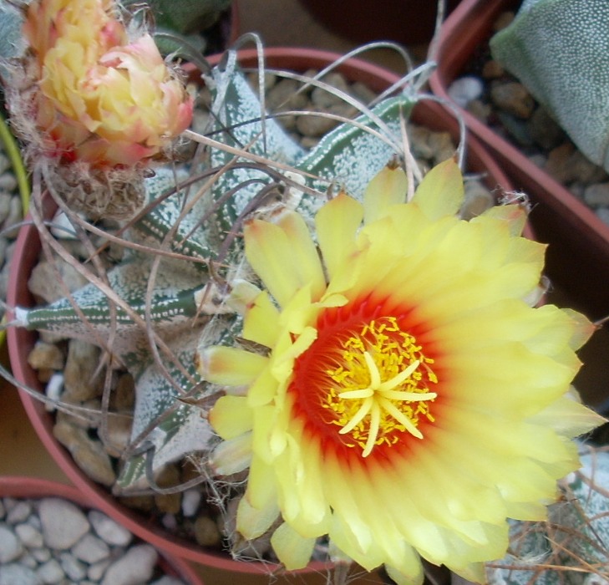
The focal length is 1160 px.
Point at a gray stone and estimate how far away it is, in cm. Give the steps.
Location: (85, 452)
Opposite edges: (57, 421), (114, 482)
Apparent size = sqrt((114 - 57)^2 + (482 - 421)^2) = 83 px
Real size: about 1.8 cm
Depth = focal length * real size / apparent size = 1160 * 1.8 / 83 = 25.2 cm
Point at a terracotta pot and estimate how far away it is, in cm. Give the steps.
Location: (28, 340)
Opposite edges: (70, 478), (383, 73)
Apparent size = sqrt((383 - 70)^2 + (478 - 73)^2) = 512 px
Real size: about 11.0 cm
Depth = focal length * real size / apparent size = 1160 * 11.0 / 512 = 24.9 cm
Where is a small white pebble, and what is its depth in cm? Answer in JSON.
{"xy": [465, 90], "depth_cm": 28.8}
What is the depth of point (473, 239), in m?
0.168
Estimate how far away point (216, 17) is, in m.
0.287
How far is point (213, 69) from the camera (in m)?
0.225
